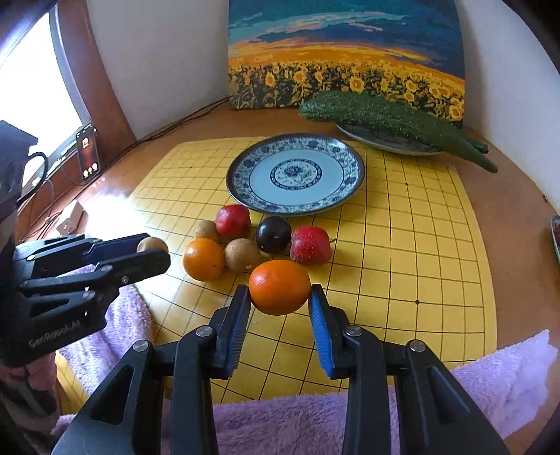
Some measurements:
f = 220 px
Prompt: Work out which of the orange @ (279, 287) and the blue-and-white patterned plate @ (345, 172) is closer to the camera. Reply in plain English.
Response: The nearer one is the orange.

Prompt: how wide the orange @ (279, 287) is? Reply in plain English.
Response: Maybe 3.3 cm.

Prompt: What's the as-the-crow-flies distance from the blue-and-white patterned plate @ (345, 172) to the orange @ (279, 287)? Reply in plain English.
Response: Best guess: 16.5 cm.

